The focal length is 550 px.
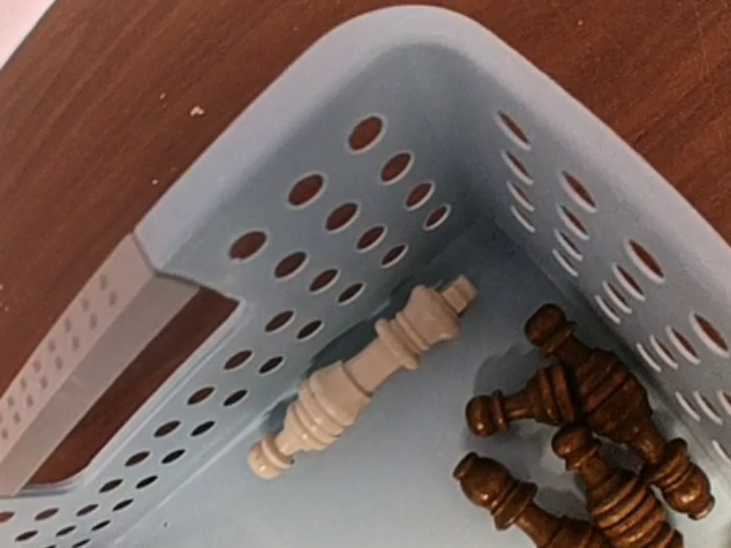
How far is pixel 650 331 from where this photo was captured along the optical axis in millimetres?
100

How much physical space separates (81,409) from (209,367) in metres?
0.033

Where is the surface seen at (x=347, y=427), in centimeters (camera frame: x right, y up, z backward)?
(-0.5, -4.4, -15.5)

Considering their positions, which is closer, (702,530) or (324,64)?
(324,64)

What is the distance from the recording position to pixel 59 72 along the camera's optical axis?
0.248 m

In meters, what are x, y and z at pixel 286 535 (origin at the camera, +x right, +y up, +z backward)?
(-0.024, -0.080, -0.155)

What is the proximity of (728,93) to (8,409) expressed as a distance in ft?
0.684

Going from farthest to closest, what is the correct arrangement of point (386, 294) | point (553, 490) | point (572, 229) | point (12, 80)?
point (12, 80), point (386, 294), point (553, 490), point (572, 229)

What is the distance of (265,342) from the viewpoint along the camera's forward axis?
0.435ft

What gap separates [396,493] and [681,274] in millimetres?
106

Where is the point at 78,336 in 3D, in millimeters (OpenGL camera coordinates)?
(-54, -11, -94)

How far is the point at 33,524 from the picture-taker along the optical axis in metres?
0.127

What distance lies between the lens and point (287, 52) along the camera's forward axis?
0.193m

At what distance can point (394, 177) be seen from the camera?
4.41 inches

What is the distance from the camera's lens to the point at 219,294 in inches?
4.47

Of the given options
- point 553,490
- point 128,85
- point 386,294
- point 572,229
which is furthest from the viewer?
point 128,85

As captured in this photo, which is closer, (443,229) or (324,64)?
(324,64)

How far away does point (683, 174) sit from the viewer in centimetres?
13.9

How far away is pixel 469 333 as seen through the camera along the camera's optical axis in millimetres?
148

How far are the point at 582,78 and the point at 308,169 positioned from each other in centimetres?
10.6

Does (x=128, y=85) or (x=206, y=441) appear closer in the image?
(x=206, y=441)

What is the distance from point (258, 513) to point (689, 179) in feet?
0.538

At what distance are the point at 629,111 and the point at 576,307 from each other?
62mm
